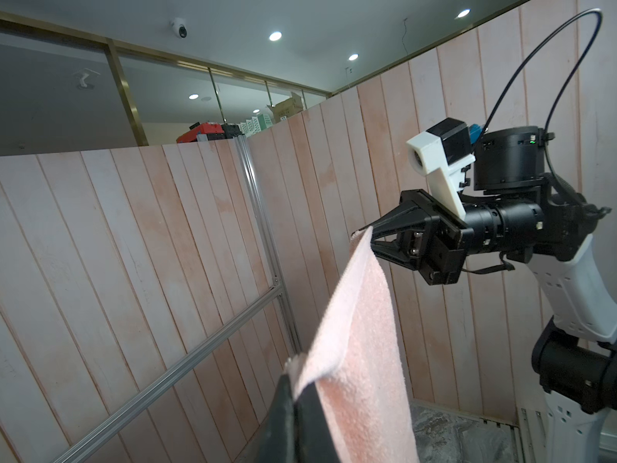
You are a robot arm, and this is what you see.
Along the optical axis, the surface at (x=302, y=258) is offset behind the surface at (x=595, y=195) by 41.8 cm.
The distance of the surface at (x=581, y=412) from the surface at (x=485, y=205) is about 36.8 cm.
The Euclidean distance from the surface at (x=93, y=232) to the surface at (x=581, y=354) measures 95.3 cm.
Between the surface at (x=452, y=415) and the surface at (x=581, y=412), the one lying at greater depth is the surface at (x=452, y=415).
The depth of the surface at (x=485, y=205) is 29.8 cm.
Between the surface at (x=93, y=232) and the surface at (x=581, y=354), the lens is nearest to the surface at (x=581, y=354).
